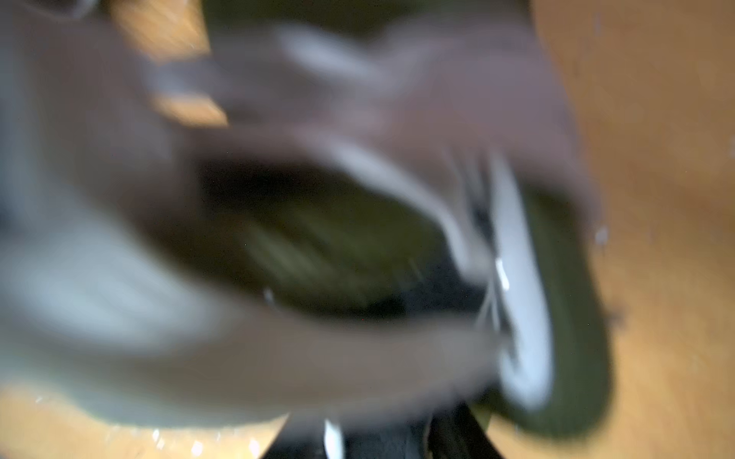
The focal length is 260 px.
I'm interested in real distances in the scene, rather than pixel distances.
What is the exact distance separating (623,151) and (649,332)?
96 millimetres

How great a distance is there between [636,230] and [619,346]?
0.063m

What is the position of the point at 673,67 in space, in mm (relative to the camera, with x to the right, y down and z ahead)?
(156, -77, 132)

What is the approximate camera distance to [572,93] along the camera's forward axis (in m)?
0.140

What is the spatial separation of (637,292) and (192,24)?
0.305m

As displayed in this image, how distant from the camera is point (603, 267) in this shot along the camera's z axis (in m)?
0.145

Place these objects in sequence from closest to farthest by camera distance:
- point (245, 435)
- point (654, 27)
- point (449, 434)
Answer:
point (449, 434), point (654, 27), point (245, 435)

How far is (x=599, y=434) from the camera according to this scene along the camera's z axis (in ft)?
0.503

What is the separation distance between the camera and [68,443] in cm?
22.0

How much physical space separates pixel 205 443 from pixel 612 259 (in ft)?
0.984

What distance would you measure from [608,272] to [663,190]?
4.9 cm

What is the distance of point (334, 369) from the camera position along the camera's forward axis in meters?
0.061

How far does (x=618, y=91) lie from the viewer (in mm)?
137

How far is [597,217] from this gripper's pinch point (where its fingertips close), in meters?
0.146

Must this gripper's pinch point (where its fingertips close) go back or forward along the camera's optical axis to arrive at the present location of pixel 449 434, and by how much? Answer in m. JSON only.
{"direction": "back", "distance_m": 0.031}

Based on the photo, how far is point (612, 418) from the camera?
15.1cm

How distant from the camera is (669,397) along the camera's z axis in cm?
14.6

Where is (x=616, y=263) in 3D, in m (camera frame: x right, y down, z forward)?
(0.138, 0.019, 0.144)

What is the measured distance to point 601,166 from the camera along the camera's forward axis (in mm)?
141

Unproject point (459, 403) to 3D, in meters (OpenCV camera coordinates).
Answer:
(0.026, 0.048, 0.075)

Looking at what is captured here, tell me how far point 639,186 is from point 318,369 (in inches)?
7.21

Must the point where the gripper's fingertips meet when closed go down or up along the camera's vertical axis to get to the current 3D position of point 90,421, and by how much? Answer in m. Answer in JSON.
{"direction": "down", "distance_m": 0.100}

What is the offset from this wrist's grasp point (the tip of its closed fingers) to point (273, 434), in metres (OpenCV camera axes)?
(-0.072, 0.091, 0.093)

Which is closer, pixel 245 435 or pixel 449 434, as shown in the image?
pixel 449 434

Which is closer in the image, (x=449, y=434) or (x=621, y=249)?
(x=449, y=434)

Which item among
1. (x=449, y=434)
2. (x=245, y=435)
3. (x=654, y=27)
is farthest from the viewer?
(x=245, y=435)

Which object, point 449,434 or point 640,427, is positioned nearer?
point 449,434
